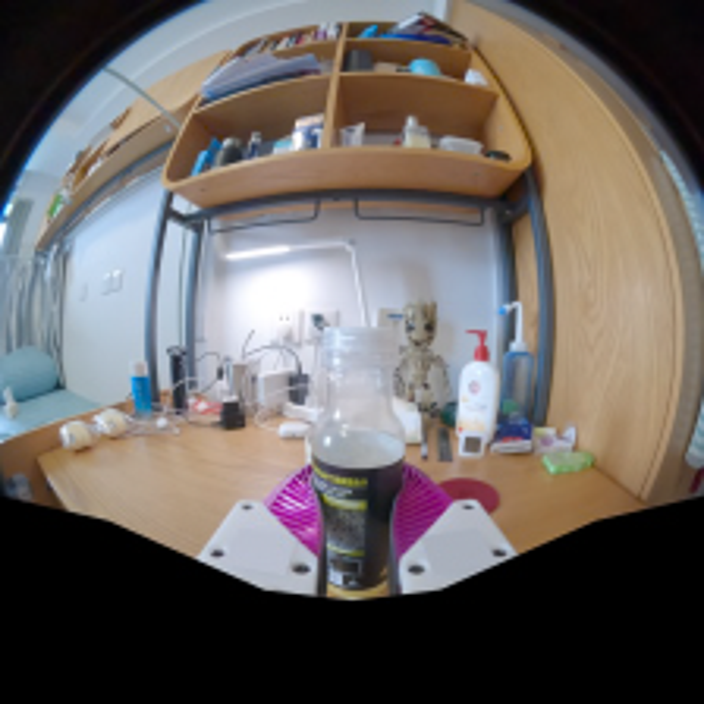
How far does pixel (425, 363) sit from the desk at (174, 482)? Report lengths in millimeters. Approximately 512 mm.
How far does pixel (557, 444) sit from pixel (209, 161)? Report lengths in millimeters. Approximately 939 mm.
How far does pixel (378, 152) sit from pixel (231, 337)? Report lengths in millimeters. Approximately 598 mm.
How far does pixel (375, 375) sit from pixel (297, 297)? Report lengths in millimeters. Approximately 628 mm.
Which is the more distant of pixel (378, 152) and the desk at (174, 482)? Pixel (378, 152).
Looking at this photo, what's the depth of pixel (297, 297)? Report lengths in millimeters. Approximately 695 mm.
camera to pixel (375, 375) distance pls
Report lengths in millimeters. Approximately 105 mm.
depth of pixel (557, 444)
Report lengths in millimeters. Approximately 350 mm.
